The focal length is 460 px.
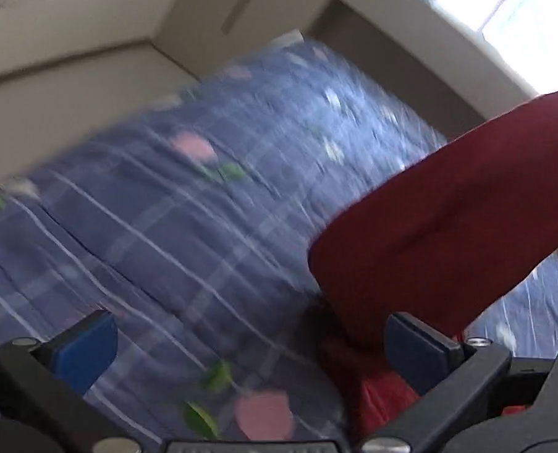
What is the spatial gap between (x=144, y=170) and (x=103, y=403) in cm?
20.1

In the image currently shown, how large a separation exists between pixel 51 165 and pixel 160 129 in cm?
13.3

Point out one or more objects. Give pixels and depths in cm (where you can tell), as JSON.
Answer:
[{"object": "blue checked floral quilt", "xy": [148, 223], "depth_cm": 31.5}, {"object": "small dark-red knitted garment", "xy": [463, 204]}]

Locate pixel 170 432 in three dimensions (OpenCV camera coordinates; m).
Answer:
(-0.056, 0.110, 0.220)

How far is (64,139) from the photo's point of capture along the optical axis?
113.1 centimetres

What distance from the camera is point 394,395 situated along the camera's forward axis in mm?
327

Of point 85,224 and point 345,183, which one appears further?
point 345,183

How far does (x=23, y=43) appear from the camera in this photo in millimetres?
1083

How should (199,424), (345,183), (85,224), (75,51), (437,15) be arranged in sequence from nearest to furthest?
(199,424) → (85,224) → (345,183) → (75,51) → (437,15)

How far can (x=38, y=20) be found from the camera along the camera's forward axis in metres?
1.071

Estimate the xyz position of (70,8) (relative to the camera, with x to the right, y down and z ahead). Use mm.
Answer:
(-632, -660, 1172)

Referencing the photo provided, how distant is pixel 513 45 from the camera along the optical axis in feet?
6.500

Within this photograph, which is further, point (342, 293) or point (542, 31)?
point (542, 31)

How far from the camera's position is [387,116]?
3.416 ft

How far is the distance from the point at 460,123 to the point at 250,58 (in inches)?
54.54

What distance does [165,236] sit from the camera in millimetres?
316

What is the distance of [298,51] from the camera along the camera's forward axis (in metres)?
1.009

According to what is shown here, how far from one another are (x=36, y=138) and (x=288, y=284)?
3.260 ft
